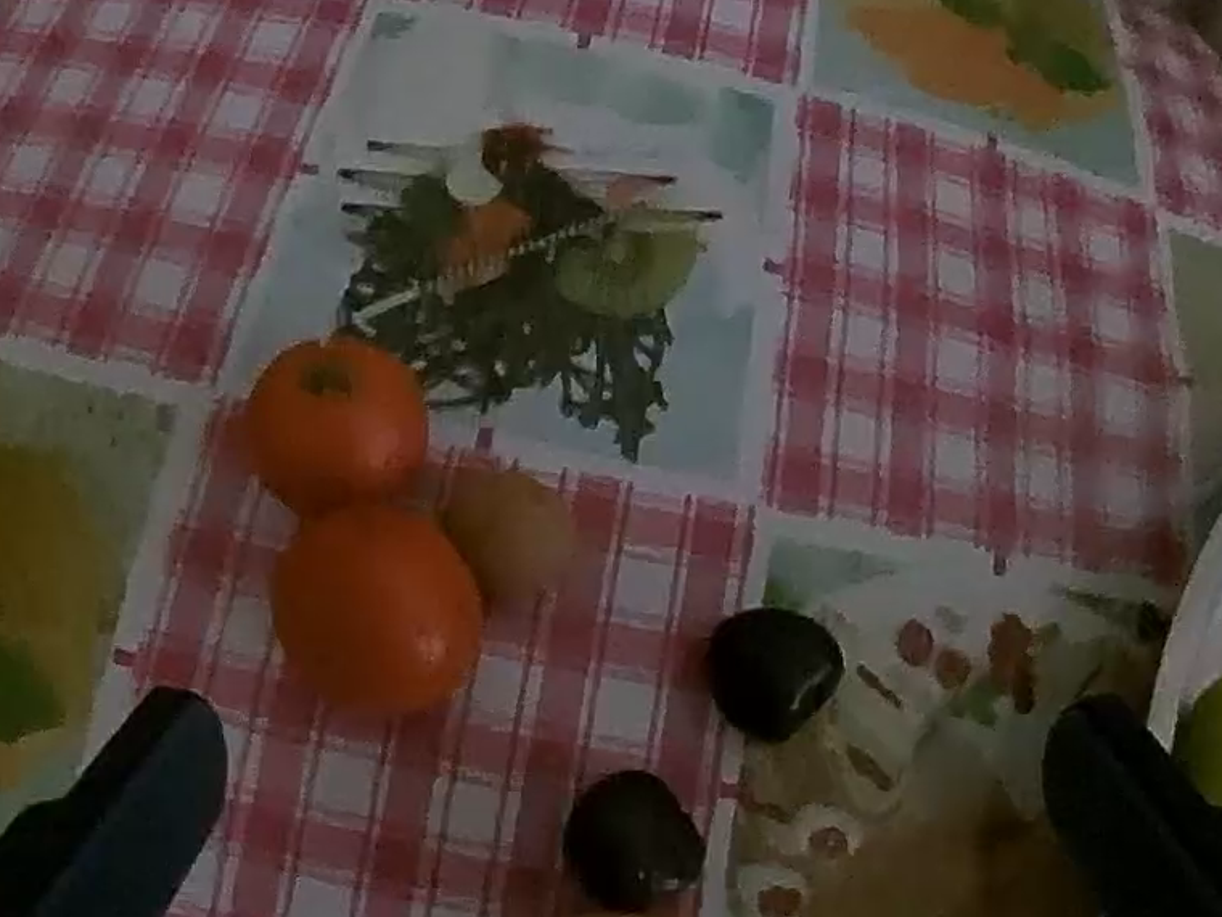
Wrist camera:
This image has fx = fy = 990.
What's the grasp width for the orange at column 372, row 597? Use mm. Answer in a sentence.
From the image, the width of the orange at column 372, row 597 is estimated at 38 mm.

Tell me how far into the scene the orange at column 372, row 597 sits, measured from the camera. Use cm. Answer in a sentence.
The distance from the camera to the orange at column 372, row 597 is 16 cm.

